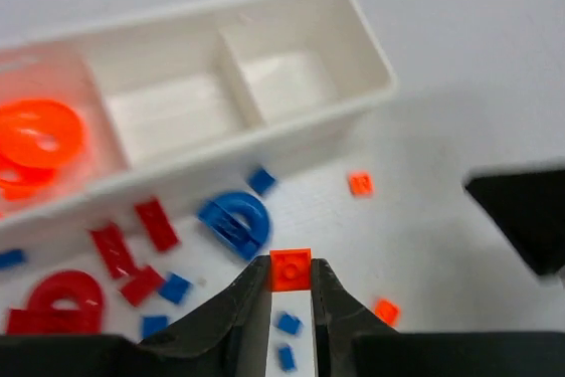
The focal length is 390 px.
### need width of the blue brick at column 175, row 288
1.5 cm

